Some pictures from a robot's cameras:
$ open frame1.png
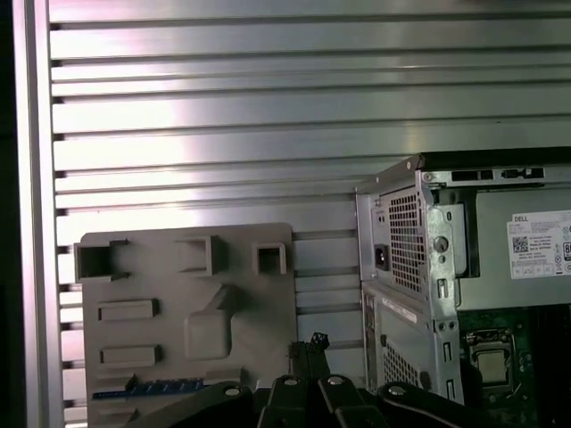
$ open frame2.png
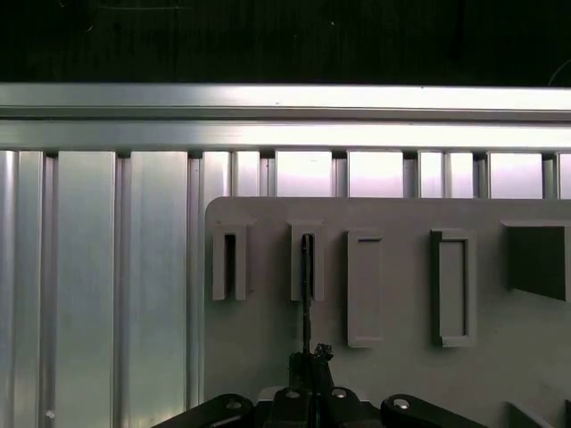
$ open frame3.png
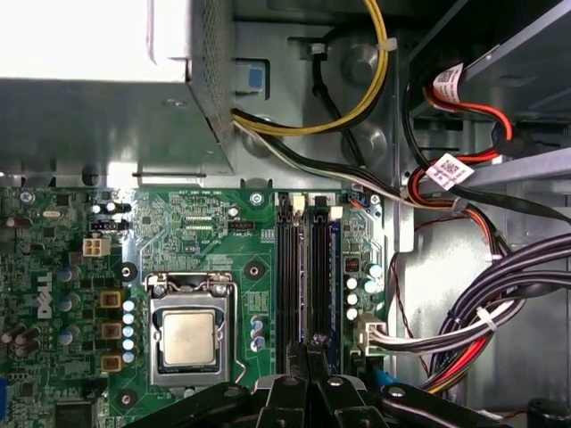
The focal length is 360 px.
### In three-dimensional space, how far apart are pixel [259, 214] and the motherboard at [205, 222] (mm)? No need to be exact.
33

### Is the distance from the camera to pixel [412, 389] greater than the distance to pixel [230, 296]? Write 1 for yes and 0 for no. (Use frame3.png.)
0

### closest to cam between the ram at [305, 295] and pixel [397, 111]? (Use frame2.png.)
ram at [305, 295]

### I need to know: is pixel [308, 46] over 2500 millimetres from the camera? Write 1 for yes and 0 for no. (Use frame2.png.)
0

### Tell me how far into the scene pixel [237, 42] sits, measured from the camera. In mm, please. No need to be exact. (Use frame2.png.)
1003

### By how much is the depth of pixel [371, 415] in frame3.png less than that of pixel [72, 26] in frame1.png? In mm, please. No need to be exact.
297

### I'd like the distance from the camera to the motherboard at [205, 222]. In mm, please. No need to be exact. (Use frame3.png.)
211

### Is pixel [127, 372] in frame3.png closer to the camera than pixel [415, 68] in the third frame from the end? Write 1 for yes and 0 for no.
1

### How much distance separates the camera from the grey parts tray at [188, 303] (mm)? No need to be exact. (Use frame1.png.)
364

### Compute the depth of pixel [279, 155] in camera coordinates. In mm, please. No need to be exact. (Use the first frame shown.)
381

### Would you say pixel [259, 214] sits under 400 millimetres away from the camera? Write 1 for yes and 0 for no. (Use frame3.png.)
1

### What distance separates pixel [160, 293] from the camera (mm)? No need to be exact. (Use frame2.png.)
191

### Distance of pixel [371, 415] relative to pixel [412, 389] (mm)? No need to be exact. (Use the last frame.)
24

